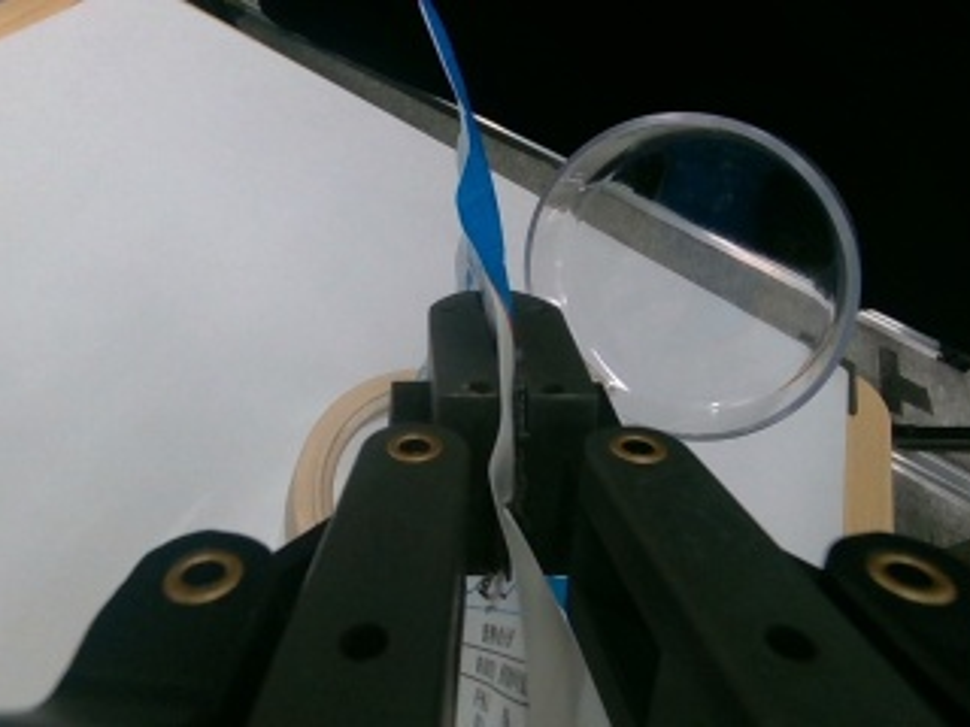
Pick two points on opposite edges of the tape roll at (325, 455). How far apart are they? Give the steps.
True size ≈ 4.7 cm
Edges: (286, 526), (378, 377)
Apparent size = √((378 - 286)² + (526 - 377)²) = 175 px
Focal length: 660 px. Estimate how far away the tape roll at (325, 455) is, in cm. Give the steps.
Distance from the camera = focal length · true size / apparent size = 660 · 4.7 / 175 = 17.7 cm
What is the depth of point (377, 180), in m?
0.369
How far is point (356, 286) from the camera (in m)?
0.322
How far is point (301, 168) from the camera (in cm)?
35.8
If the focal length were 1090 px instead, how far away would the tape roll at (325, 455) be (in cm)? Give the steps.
Distance from the camera = focal length · true size / apparent size = 1090 · 4.7 / 175 = 29.3 cm
